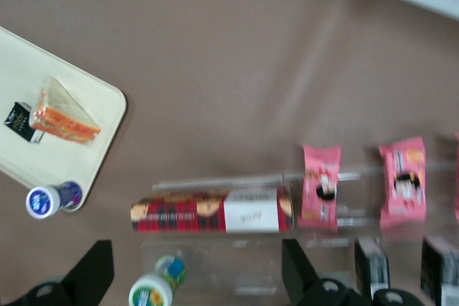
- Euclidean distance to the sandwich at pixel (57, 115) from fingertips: 17 inches
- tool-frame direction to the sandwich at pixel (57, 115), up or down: up
